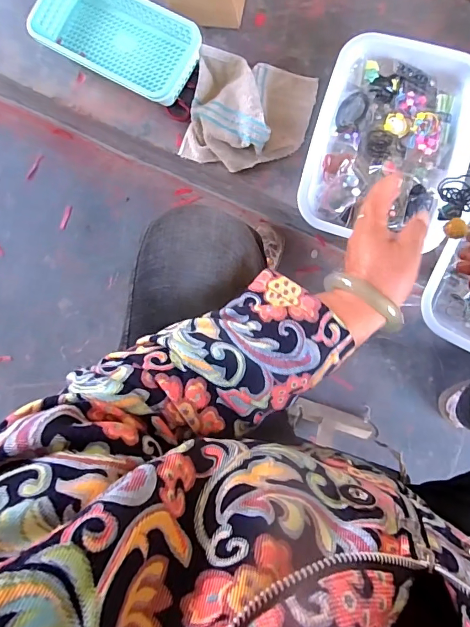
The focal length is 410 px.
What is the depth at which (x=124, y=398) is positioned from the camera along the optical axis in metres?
0.288

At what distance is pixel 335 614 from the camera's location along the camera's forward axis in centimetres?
15.0

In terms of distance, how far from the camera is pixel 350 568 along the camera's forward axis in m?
0.166

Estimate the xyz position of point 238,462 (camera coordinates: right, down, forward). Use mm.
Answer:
(3, 92, 264)

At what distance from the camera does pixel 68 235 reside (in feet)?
2.865

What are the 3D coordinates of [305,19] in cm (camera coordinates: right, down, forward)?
(11.4, -47.4, 61.8)

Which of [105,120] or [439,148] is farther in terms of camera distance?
[105,120]

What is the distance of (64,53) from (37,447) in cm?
65.4

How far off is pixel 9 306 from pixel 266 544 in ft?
2.856

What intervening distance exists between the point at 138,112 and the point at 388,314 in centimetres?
53.8

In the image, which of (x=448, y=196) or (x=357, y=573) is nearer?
(x=357, y=573)

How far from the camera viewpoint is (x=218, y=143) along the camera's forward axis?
63.2 cm

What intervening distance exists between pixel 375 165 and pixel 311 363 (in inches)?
15.38

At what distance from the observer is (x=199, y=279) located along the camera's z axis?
35.6 centimetres

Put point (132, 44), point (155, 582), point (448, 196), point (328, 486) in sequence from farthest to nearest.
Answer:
point (132, 44)
point (448, 196)
point (328, 486)
point (155, 582)

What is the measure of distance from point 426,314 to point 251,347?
33.4 centimetres

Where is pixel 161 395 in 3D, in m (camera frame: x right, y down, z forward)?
(-0.052, 0.058, 0.303)

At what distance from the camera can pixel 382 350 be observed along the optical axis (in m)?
0.797

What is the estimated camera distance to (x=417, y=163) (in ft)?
1.832

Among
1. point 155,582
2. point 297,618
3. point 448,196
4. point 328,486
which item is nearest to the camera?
point 297,618

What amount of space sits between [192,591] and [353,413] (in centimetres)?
67.1

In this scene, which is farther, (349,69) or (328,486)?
(349,69)

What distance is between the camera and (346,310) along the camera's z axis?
1.093 feet
